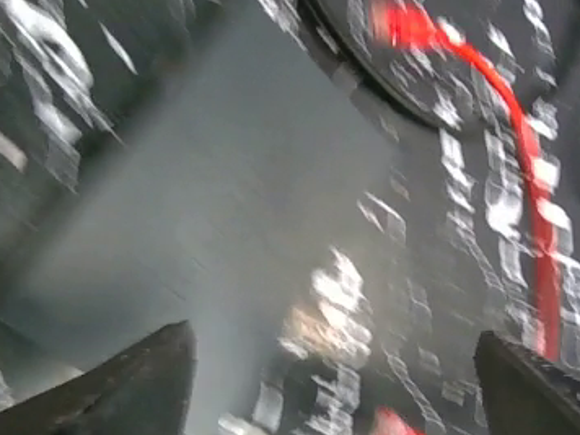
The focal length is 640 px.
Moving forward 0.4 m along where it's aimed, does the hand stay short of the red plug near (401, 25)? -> no
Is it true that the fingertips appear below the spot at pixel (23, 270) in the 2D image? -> yes
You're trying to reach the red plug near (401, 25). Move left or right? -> right
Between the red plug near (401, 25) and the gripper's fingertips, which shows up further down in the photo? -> the gripper's fingertips
